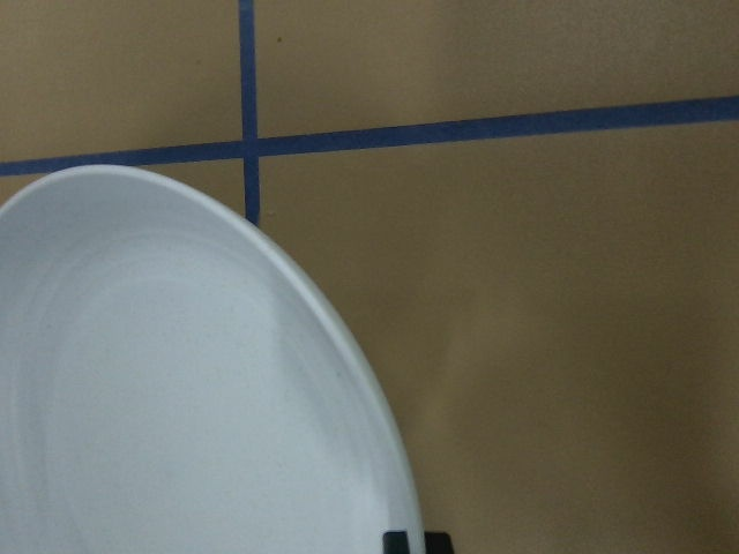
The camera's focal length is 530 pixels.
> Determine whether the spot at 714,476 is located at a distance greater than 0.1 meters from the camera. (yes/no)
Yes.
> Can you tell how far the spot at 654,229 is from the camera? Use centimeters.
About 24.0 centimeters from the camera.
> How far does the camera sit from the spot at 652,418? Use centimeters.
Roughly 24.7 centimeters.
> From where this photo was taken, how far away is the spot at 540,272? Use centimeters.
The depth is 25.8 centimeters.
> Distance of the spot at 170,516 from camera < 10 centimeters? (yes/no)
No.
